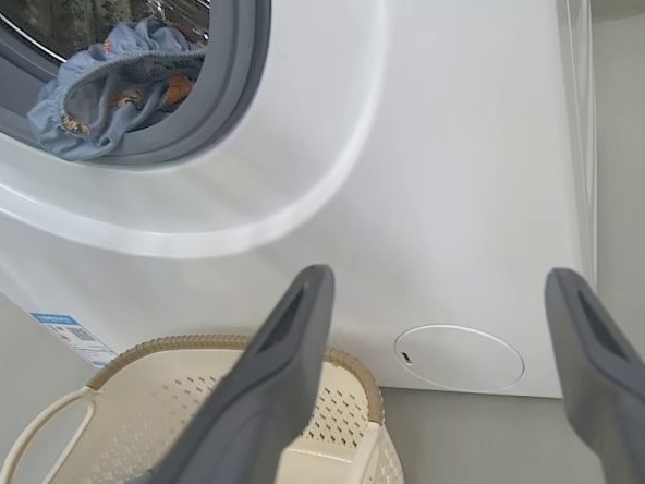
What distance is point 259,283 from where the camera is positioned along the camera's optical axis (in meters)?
0.429

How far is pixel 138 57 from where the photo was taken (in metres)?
0.371

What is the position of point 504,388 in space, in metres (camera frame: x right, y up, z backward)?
(0.147, -0.120, -0.431)

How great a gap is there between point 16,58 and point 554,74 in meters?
0.392

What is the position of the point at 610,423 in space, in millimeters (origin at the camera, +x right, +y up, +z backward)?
(39, -25, -70)

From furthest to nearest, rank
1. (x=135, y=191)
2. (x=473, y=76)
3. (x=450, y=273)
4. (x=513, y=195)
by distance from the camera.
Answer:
(x=135, y=191)
(x=450, y=273)
(x=513, y=195)
(x=473, y=76)

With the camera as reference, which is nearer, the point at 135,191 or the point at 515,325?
the point at 515,325

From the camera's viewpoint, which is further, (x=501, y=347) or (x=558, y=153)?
(x=501, y=347)

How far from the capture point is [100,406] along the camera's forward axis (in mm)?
491

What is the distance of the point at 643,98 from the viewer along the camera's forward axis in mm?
651

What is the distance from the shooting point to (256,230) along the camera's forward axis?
394 millimetres

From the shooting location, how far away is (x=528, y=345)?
1.234ft

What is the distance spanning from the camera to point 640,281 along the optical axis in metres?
0.478

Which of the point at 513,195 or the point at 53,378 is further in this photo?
the point at 53,378

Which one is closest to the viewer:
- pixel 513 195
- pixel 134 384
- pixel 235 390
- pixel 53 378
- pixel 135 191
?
pixel 235 390

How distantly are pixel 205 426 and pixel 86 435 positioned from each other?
0.463 m

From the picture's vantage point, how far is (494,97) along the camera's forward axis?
236 mm

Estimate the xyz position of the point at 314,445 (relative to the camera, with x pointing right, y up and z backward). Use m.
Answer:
(-0.006, -0.176, -0.494)

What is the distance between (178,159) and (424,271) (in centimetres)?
18.5

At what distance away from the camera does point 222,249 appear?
415mm

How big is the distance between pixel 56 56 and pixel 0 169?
0.318ft

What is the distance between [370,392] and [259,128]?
18.6cm

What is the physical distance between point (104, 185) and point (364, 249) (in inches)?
8.13
